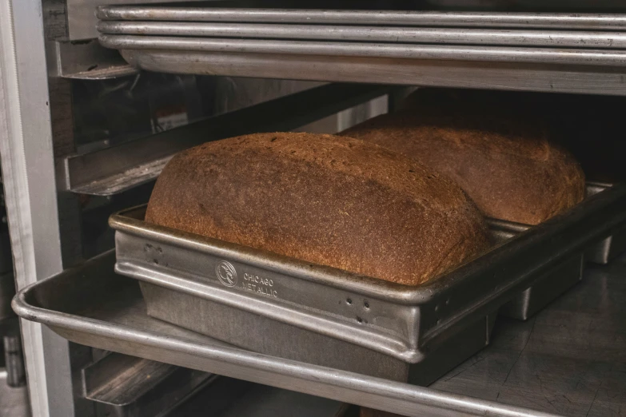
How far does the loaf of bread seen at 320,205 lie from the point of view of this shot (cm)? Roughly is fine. About 86 cm from the camera.
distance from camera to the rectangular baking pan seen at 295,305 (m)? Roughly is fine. That's 0.84 m.
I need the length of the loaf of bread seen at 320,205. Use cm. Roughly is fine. That's around 25 cm.
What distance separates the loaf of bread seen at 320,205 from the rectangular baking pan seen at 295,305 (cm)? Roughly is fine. About 8 cm apart.
